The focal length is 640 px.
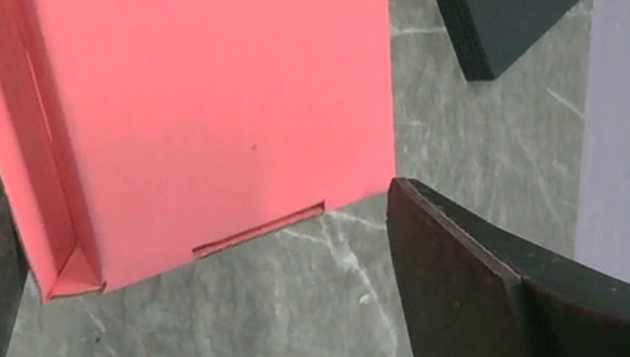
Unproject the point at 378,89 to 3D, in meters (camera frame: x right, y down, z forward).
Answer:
(0.015, -0.022, 0.158)

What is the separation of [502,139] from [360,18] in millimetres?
401

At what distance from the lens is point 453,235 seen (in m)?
0.109

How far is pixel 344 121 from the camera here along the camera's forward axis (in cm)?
15.5

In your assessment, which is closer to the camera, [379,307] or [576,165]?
[379,307]

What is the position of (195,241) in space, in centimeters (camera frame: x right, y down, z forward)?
(-2.6, 1.4, 14.1)

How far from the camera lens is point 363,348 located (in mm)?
454

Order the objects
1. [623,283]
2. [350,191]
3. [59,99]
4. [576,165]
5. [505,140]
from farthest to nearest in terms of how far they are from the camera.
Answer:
[576,165], [505,140], [350,191], [59,99], [623,283]

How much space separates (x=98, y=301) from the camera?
32.5cm

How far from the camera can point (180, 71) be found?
12.4 cm

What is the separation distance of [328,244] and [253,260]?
0.058 m

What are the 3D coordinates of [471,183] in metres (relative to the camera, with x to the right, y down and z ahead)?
(0.117, 0.003, 0.507)

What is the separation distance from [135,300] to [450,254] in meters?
0.262

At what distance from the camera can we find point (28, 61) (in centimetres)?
11.4

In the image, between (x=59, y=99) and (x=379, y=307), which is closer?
(x=59, y=99)

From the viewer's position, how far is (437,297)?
11.9cm

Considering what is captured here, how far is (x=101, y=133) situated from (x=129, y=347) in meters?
0.248

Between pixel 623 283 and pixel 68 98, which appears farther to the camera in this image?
pixel 68 98

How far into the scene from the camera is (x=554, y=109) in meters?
0.566

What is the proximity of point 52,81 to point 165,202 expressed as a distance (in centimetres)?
3.5

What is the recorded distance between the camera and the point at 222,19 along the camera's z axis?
4.94 inches

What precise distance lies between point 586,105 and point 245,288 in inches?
14.81

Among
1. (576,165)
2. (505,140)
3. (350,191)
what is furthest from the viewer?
(576,165)
